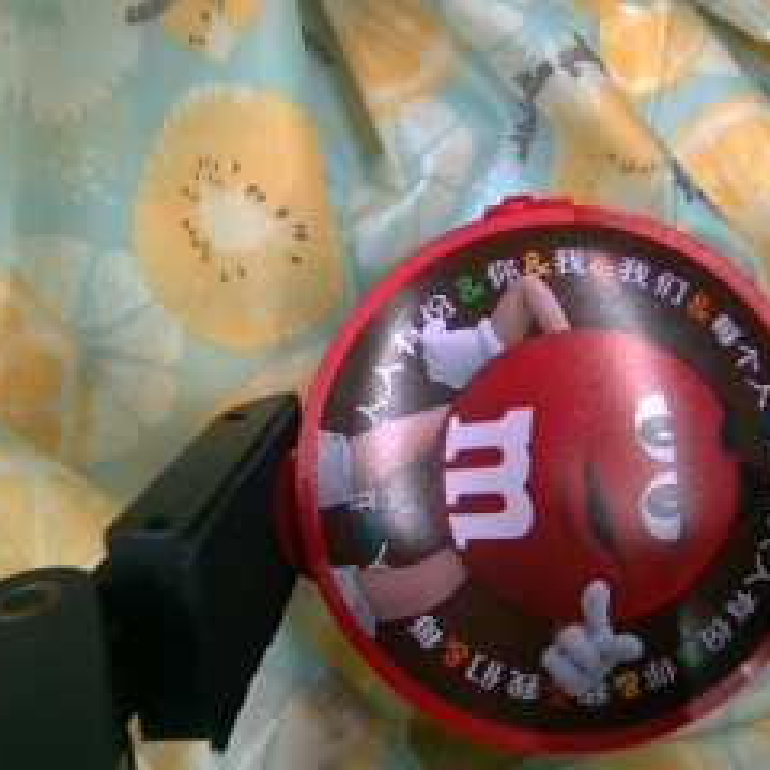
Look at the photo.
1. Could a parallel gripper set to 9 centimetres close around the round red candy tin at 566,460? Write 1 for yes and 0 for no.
1
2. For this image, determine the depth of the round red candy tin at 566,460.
The depth is 7.8 centimetres.
